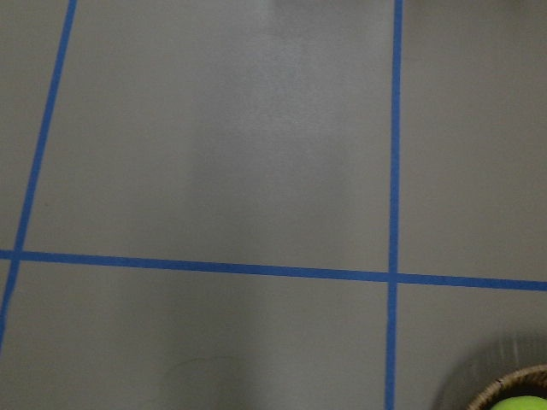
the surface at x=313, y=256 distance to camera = 42.1 centimetres
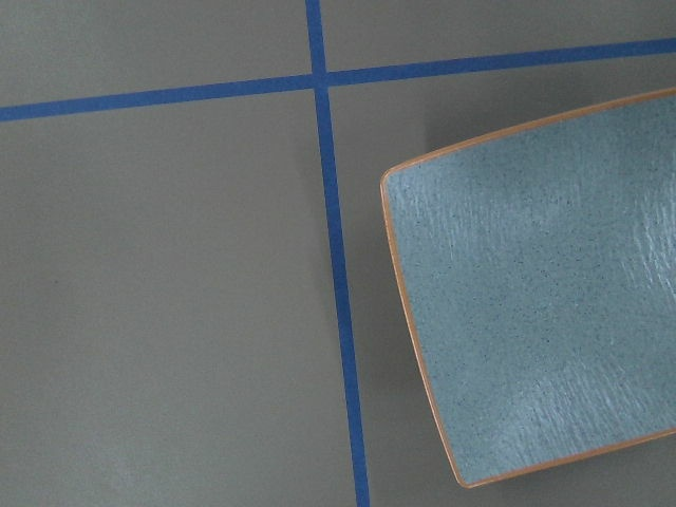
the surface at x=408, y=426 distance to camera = 37.2 centimetres
